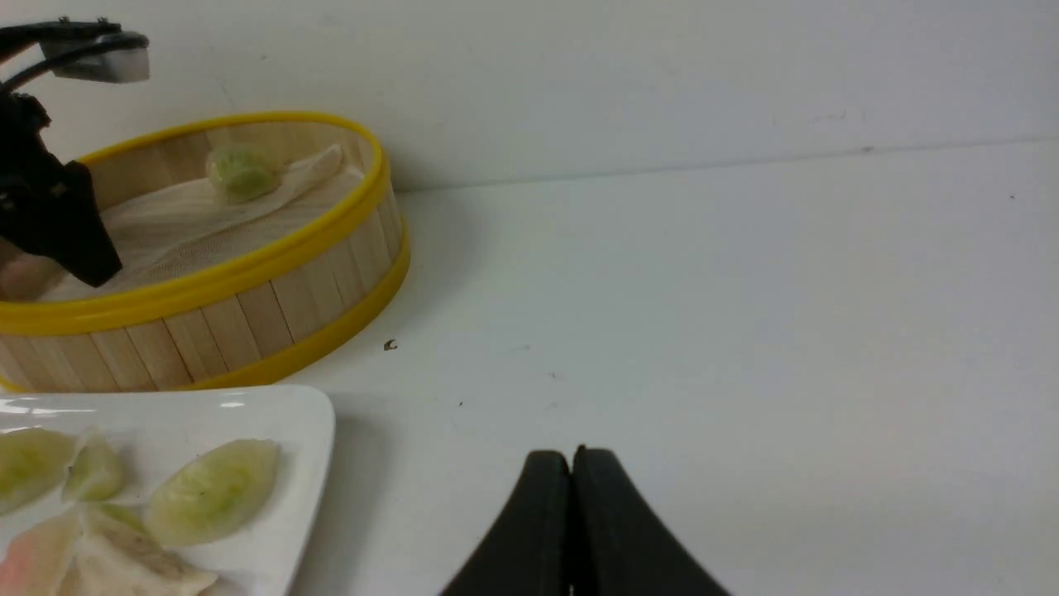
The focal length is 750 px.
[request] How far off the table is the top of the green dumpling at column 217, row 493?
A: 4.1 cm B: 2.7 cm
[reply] B: 2.7 cm
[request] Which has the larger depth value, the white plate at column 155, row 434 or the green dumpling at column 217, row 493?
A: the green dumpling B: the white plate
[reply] B: the white plate
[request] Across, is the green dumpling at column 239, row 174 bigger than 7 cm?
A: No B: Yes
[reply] A: No
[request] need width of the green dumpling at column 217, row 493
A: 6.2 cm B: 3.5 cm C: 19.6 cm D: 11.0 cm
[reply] B: 3.5 cm
